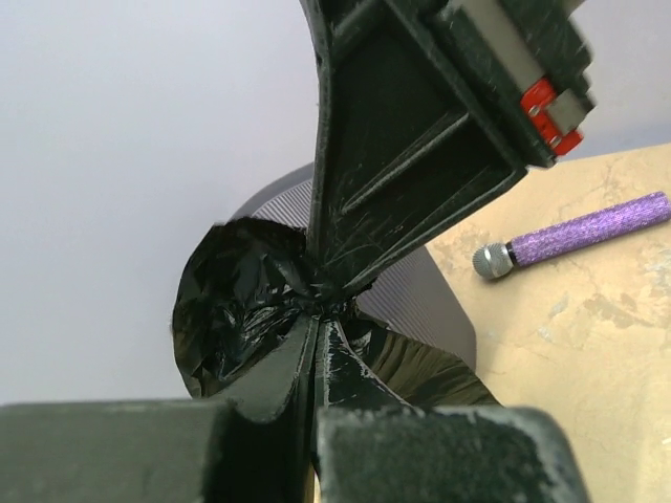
depth of point [238, 134] - 55.8 cm.
measured depth of point [50, 109] - 41.6 cm.
viewer distance to point [385, 45] - 11.3 cm.
viewer distance to point [177, 319] - 14.4 cm.
